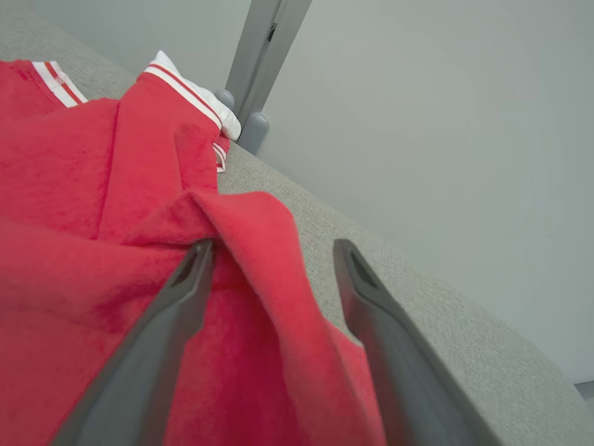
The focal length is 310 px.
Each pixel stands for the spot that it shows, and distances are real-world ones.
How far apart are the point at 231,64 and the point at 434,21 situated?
0.291 m

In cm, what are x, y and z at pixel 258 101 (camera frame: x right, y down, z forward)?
(-6.6, -20.8, 51.5)

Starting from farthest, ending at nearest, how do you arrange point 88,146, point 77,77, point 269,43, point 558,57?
1. point 269,43
2. point 558,57
3. point 77,77
4. point 88,146

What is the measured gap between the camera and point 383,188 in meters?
0.559

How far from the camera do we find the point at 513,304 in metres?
0.653

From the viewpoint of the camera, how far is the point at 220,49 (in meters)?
0.471

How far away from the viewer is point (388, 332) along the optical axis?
74 mm

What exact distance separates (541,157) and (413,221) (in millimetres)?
205

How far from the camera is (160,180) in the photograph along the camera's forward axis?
0.159 metres

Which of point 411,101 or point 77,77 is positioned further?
point 411,101

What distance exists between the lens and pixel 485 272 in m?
0.619

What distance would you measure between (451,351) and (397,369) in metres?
0.215

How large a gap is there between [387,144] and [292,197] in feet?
0.992

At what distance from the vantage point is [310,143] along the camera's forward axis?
541 millimetres

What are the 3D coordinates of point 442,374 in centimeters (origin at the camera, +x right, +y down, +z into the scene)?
(2.9, 3.1, 6.5)

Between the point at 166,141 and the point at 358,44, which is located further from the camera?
the point at 358,44

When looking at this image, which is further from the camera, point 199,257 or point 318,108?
point 318,108

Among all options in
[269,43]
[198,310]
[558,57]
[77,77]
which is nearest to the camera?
[198,310]

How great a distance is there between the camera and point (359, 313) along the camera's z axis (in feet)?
0.276

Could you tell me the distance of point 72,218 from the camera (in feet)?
0.458

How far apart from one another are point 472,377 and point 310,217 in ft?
0.563

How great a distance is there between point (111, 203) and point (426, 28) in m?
0.426

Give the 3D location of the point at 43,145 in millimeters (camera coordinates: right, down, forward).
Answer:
(-133, -41, 144)
